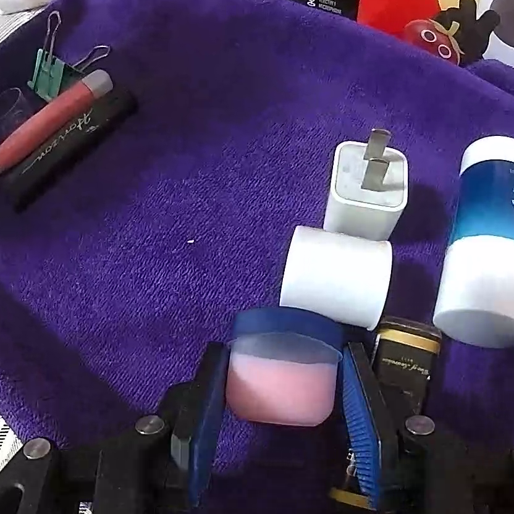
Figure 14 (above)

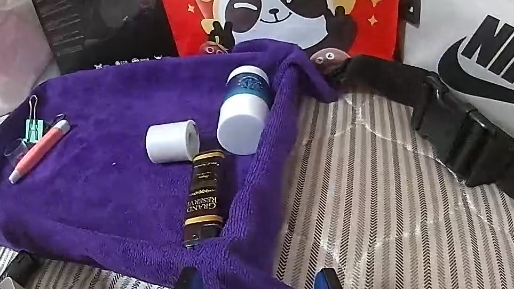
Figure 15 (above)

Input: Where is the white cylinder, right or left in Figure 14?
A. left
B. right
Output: B
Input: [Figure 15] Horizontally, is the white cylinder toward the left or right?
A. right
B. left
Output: B
